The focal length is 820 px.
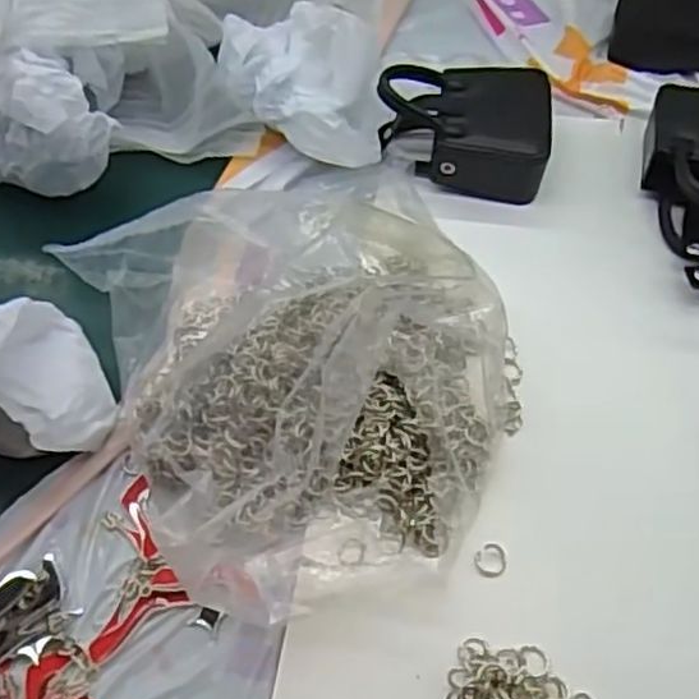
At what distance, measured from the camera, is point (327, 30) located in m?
0.460

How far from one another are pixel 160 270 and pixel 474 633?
233 mm

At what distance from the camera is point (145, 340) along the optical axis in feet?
1.342

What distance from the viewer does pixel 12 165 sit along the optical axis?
0.454m

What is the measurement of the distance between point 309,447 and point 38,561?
0.127 meters

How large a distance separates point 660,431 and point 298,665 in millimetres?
194

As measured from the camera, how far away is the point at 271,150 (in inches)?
19.09

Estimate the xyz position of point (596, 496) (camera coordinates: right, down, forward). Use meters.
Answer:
(0.110, 0.065, 0.364)

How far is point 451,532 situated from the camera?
353 mm

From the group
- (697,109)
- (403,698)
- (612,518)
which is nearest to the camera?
(403,698)

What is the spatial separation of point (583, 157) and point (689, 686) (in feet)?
0.943

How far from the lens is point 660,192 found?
0.449m

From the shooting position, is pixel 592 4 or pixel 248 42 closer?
pixel 248 42

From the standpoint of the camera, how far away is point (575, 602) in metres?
0.339

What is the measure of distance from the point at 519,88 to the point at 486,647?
12.03 inches

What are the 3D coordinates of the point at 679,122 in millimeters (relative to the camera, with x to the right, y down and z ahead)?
(182, -125, 449)

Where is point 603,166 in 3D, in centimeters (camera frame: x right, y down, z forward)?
(14.7, -10.5, 47.0)

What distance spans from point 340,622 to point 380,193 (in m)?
0.231

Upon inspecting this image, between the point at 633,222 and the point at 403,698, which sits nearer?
the point at 403,698

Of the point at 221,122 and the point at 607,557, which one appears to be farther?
the point at 221,122

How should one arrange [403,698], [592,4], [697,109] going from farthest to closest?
[592,4]
[697,109]
[403,698]

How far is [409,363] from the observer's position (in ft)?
1.261

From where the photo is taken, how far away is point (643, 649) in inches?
12.94
